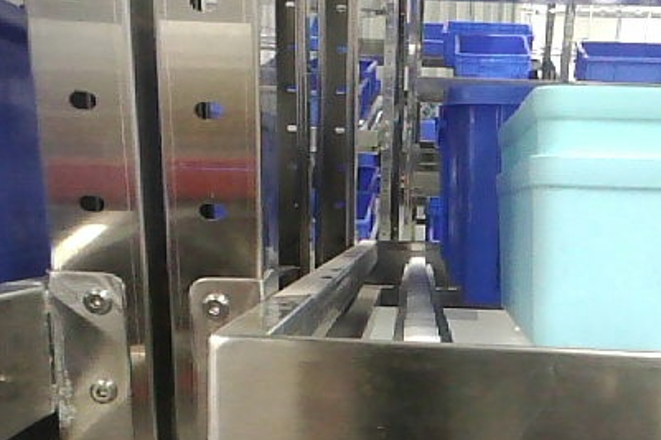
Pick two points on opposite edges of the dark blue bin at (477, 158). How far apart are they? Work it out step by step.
Physical size ≈ 16.4 cm
Endpoints: (459, 284), (488, 86)
Size in pixels = sqrt((488 - 459)^2 + (284 - 86)^2) = 200 px
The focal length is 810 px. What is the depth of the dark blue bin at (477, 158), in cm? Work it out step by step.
Distance = focal length * physical size / size in pixels = 810 * 16.4 / 200 = 66.4 cm
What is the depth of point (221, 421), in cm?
30.6
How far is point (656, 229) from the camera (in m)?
0.393
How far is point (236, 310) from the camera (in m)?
0.414
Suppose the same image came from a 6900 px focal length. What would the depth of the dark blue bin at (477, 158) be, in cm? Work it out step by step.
Distance = focal length * physical size / size in pixels = 6900 * 16.4 / 200 = 565.8 cm
